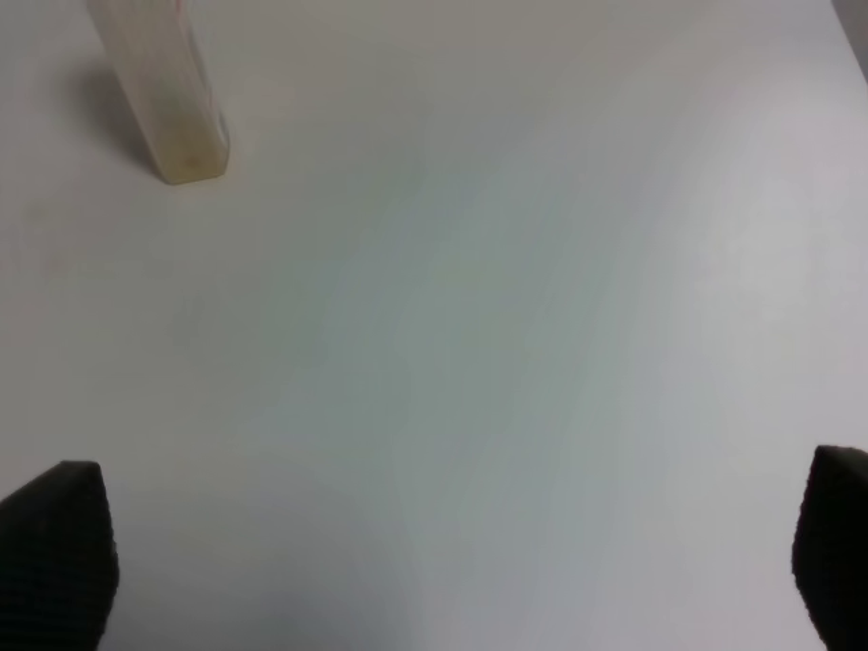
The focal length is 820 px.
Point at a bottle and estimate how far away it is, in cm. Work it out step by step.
Position in the image: (160, 95)
Endpoints: (126, 99), (202, 67)
Span in the image = √((202 - 126)² + (99 - 67)²) = 82 px
Real span ≈ 4.1 cm
Depth = focal length · real span / span in the image = 820 · 4.1 / 82 = 41.0 cm
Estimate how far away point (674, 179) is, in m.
0.49
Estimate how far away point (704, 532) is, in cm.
36.7
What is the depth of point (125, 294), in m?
0.43
